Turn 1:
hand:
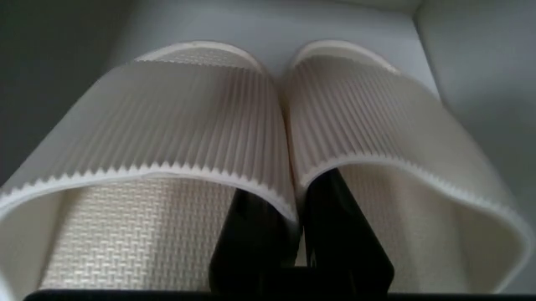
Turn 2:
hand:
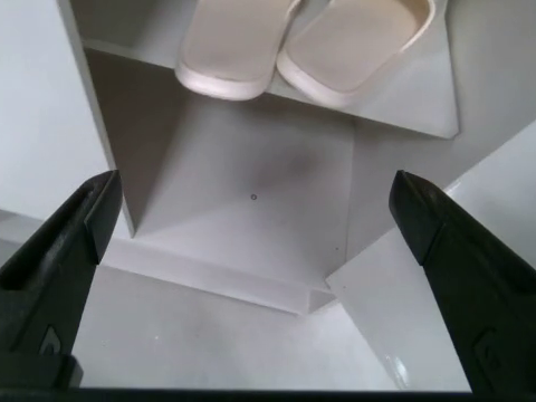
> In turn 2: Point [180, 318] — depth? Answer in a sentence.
The camera depth at point [180, 318] is 0.533 meters.
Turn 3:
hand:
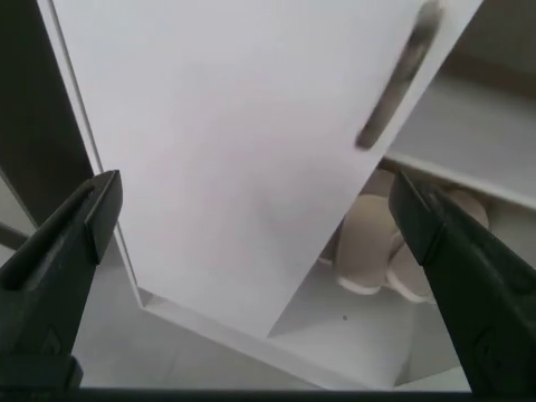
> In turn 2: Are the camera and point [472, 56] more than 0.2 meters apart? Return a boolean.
true
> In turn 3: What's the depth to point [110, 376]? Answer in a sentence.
Point [110, 376] has a depth from the camera of 0.699 meters.
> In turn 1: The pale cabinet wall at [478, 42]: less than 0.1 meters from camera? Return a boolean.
false
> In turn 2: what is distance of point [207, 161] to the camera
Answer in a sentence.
Point [207, 161] is at a depth of 0.503 meters.
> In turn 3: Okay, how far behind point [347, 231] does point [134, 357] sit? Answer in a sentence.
Taking point [347, 231] as the reference, point [134, 357] is farther away by 0.194 meters.
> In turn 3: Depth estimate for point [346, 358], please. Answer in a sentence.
The camera sees point [346, 358] at a depth of 0.652 meters.
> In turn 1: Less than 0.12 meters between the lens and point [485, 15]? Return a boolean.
false
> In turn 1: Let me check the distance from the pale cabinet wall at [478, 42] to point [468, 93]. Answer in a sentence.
The actual distance between the pale cabinet wall at [478, 42] and point [468, 93] is close to 0.038 meters.
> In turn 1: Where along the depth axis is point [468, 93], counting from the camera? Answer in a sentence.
Along the camera's viewing axis, point [468, 93] is 0.209 meters out.
